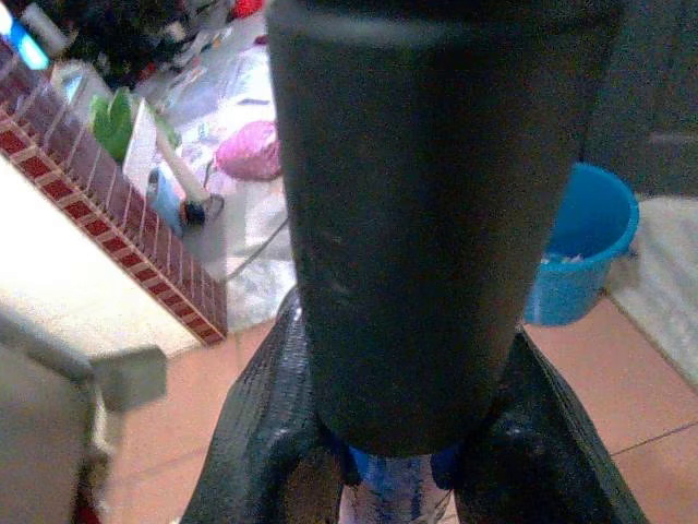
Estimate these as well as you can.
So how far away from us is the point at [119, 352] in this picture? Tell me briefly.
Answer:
The z-distance from the camera to the point at [119, 352] is 111.4 centimetres.
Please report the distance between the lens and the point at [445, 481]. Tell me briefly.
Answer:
Measured from the camera, the point at [445, 481] is 7.2 centimetres away.
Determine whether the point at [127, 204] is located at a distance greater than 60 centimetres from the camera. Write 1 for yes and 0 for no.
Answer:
1
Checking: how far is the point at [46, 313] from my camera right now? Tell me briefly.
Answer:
The estimated depth of the point at [46, 313] from the camera is 98.0 centimetres.
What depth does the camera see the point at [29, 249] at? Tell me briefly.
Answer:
From the viewpoint of this photo, the point at [29, 249] is 86.1 centimetres away.
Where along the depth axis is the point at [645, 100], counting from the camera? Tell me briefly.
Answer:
Measured from the camera, the point at [645, 100] is 87.9 centimetres away.
